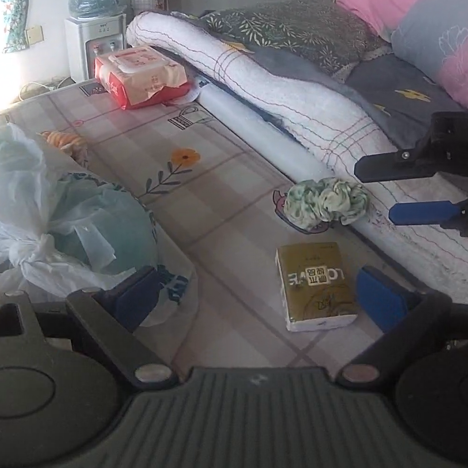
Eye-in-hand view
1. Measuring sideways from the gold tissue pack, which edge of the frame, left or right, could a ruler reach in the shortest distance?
Right.
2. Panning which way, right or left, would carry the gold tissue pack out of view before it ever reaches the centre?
Left.
